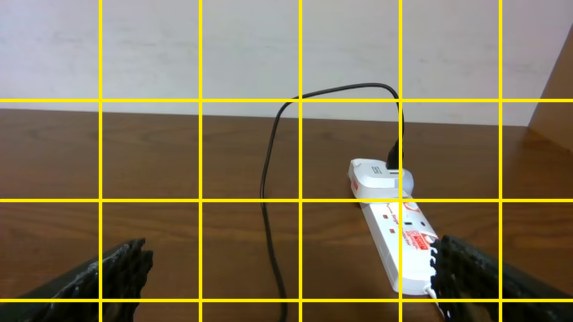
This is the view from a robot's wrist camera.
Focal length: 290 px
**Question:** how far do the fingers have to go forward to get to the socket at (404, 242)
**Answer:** 164 millimetres

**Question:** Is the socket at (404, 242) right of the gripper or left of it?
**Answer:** Right

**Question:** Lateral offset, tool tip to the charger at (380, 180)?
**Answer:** 110 millimetres to the right

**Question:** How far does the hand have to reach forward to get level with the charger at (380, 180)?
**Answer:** 225 millimetres

